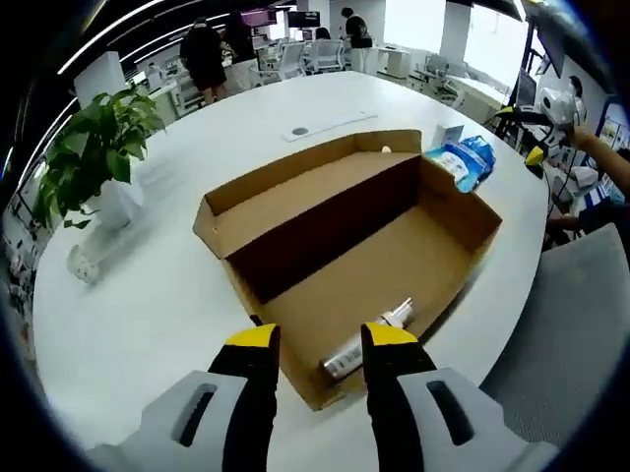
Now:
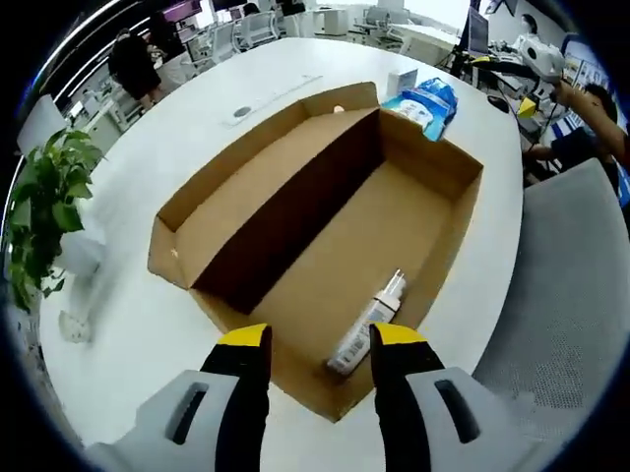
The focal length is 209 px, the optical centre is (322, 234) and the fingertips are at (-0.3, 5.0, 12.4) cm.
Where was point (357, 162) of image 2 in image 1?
[393, 199]
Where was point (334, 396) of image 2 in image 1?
[321, 393]
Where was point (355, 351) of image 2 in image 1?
[351, 358]
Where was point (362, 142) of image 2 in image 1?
[400, 182]
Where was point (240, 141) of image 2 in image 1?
[294, 156]
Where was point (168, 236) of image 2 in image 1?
[211, 216]
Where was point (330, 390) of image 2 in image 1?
[320, 392]
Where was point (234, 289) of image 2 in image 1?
[259, 276]
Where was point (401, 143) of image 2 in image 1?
[434, 190]
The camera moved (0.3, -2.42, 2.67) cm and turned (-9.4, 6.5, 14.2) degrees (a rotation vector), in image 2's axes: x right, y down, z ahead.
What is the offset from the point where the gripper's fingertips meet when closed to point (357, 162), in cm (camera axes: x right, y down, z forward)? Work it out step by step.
Same point in image 1: (393, 199)
Lens distortion: too large to triangulate
Estimated depth ≈ 25.6 cm
Right of the camera ≈ 4.5 cm
Down from the camera ≈ -9.3 cm
Offset = (right, down, depth) − fingertips = (4.5, -9.3, 25.6) − (-0.3, 5.0, 12.4) = (4.8, -14.3, 13.2) cm
Between the fingers? no
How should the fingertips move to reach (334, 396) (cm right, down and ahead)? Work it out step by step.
Same point in image 1: (321, 393)
Lens distortion: too large to triangulate
Estimated depth ≈ 13.5 cm
Right of the camera ≈ 1.0 cm
Down from the camera ≈ 13.6 cm
Offset = (right, down, depth) − fingertips = (1.0, 13.6, 13.5) − (-0.3, 5.0, 12.4) = (1.3, 8.6, 1.1) cm
Between the fingers? no
